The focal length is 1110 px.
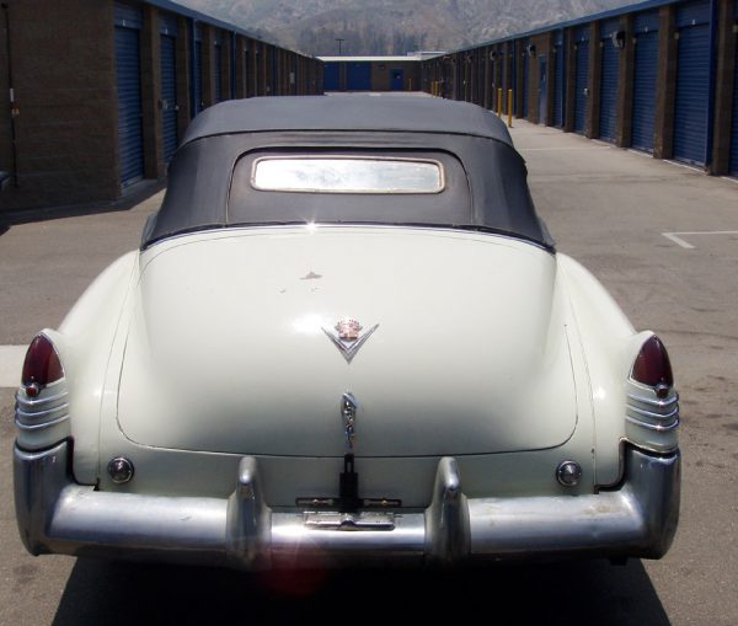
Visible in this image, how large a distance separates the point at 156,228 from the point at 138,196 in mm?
12876

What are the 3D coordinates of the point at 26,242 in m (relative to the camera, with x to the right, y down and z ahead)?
(-3.89, -0.80, 12.61)

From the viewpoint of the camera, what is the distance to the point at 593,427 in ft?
11.7

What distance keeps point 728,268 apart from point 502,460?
25.6ft

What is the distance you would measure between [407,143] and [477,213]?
454 millimetres

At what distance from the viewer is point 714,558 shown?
4.41 m

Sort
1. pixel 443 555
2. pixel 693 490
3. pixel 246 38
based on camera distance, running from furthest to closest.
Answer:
pixel 246 38
pixel 693 490
pixel 443 555

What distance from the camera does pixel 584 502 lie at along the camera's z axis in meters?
3.49

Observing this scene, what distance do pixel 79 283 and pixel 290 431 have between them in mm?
7135

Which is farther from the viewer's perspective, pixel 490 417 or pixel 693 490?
pixel 693 490

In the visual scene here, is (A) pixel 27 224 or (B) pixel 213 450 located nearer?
(B) pixel 213 450

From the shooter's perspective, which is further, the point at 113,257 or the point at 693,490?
the point at 113,257

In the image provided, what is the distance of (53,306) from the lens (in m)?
9.10

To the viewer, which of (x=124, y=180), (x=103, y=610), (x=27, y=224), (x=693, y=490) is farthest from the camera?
(x=124, y=180)

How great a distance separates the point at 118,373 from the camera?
146 inches

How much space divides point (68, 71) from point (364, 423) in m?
13.7

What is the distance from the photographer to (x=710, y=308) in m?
8.92

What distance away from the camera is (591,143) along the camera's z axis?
1090 inches

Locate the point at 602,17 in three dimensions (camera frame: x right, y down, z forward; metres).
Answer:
(5.83, -7.39, 27.80)

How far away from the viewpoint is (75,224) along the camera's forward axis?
14062mm

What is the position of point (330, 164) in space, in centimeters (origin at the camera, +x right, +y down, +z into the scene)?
(-16, -62, 462)

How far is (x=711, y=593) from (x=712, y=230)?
9550 millimetres

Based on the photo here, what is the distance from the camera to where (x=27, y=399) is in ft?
11.7
